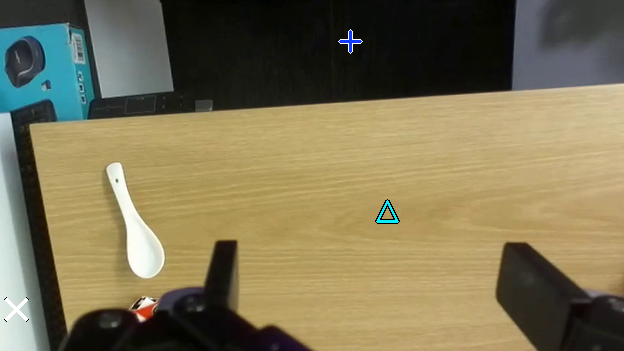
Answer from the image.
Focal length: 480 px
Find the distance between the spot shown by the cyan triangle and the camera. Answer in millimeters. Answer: 578
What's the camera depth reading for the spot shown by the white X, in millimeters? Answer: 555
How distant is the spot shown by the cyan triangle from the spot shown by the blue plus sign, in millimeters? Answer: 813
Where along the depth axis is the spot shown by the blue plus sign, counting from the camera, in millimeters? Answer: 1289
